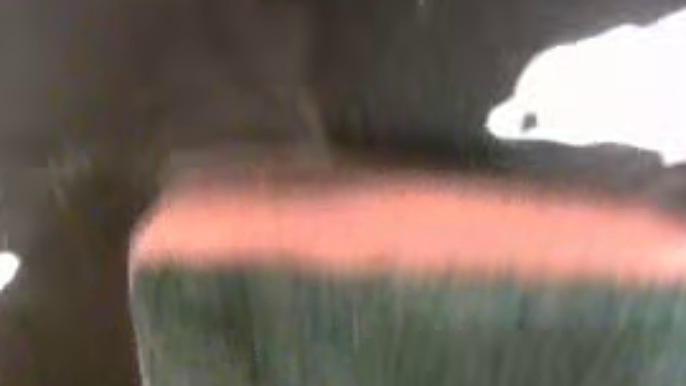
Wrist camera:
The distance between the lens and the surface at (110, 189) is 9.7 cm.
Looking through the camera, the surface at (207, 267) is about 8.2 cm away.
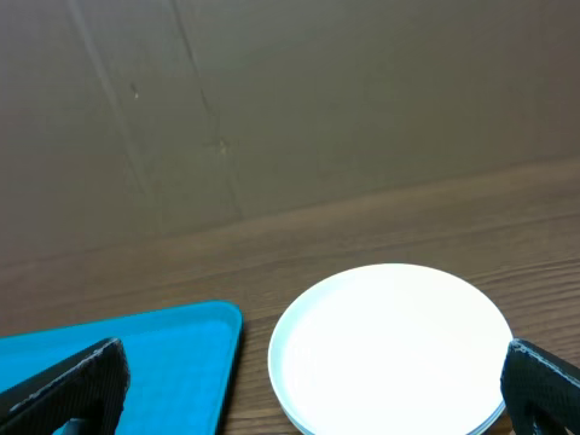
The distance between the lens and the surface at (533, 54) is 51.5 cm.
Looking through the camera, the surface at (465, 192) is about 54.7 cm away.
